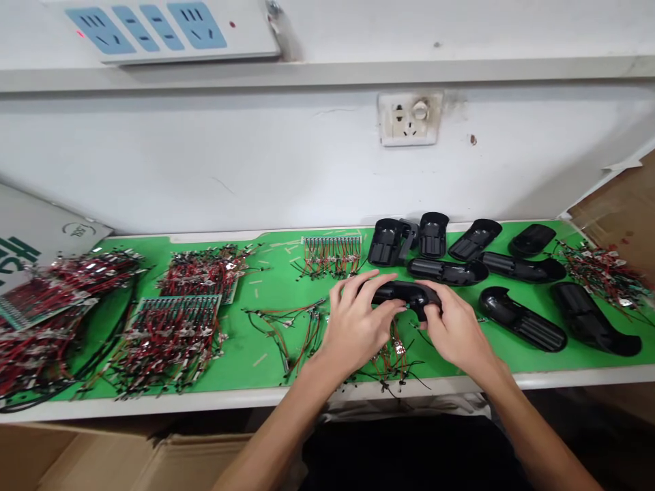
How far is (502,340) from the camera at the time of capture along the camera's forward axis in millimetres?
265

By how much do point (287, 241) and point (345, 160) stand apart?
257 millimetres

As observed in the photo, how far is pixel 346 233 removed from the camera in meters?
0.489

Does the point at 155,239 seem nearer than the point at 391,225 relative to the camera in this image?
No

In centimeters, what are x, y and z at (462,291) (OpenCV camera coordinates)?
(23.3, 11.0, 33.4)

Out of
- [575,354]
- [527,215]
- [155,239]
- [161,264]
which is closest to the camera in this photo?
[575,354]

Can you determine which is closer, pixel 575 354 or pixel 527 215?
pixel 575 354

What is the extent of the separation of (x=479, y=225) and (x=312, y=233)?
1.194ft

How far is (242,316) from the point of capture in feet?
1.383

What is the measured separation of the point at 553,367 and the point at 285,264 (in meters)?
0.493

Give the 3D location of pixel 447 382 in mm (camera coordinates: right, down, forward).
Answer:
(159, 250, 263)

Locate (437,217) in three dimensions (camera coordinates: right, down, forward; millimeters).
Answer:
(230, -79, 416)

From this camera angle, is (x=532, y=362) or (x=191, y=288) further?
(x=191, y=288)

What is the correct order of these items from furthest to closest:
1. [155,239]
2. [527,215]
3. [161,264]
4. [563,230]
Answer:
1. [155,239]
2. [161,264]
3. [527,215]
4. [563,230]

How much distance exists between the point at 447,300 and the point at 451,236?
0.241 metres

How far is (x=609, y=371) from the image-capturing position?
0.206 metres

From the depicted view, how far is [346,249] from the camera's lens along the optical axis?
1.492ft

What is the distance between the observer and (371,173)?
15.19 inches

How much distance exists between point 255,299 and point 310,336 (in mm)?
141

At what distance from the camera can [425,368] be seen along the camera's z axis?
27.8 cm

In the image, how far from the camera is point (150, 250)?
0.599 metres

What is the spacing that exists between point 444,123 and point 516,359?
470mm

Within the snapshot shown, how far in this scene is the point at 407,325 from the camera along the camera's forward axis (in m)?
0.326
